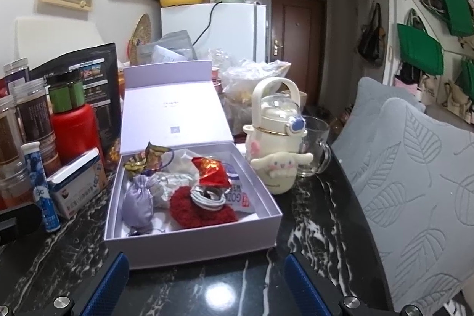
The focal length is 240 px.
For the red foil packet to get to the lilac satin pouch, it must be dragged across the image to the left.
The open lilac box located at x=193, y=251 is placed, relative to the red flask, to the right in this shot.
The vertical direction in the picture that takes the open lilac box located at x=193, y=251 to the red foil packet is up.
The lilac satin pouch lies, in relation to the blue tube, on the right side of it in the image.
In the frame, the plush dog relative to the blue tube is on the right.
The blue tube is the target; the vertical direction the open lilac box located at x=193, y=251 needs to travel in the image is up.
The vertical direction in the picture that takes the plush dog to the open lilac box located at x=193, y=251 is down.
